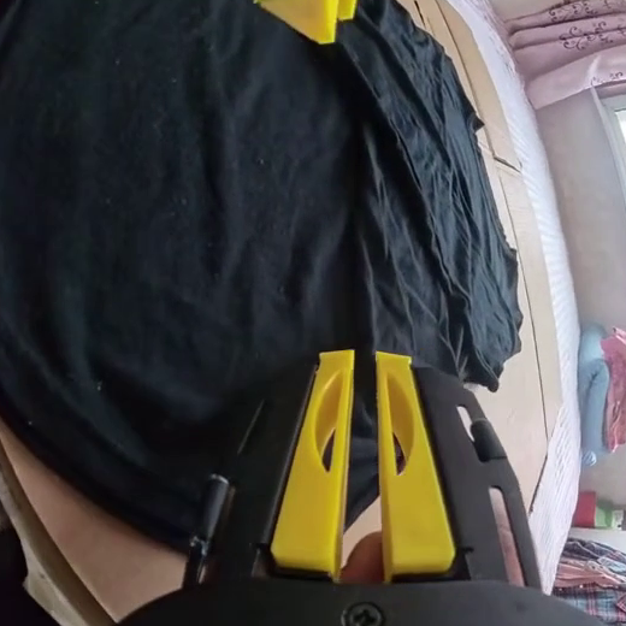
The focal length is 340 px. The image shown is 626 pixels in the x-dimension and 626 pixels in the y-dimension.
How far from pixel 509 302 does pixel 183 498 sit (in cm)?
65.4

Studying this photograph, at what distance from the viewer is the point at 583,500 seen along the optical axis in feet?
6.938

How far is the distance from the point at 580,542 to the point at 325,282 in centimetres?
280.1

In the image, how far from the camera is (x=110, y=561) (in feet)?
0.414

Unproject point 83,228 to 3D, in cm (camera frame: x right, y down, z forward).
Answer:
(-11.7, -4.6, 15.3)

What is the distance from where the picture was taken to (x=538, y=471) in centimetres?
72.5

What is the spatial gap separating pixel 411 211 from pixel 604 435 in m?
2.297

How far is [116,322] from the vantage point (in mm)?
158

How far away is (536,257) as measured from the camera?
0.922 metres

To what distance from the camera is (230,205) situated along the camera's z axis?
21.7 cm

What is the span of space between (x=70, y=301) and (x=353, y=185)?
0.799 feet

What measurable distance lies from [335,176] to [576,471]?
215.6 cm

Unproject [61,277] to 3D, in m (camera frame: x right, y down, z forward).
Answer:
(-0.123, -0.021, 0.143)

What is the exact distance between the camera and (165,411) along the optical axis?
0.541 ft

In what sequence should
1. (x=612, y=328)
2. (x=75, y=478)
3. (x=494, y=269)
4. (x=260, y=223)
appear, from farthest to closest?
1. (x=612, y=328)
2. (x=494, y=269)
3. (x=260, y=223)
4. (x=75, y=478)

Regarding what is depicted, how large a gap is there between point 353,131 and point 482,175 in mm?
435

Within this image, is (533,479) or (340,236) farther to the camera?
(533,479)

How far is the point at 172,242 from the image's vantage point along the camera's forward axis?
0.188 metres

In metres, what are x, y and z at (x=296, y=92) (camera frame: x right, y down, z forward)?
(-0.019, -0.198, 0.274)

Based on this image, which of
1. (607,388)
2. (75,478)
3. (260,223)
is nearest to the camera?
(75,478)

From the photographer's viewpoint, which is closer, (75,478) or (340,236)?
(75,478)

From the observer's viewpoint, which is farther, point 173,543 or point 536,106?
point 536,106

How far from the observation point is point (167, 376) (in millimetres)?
170
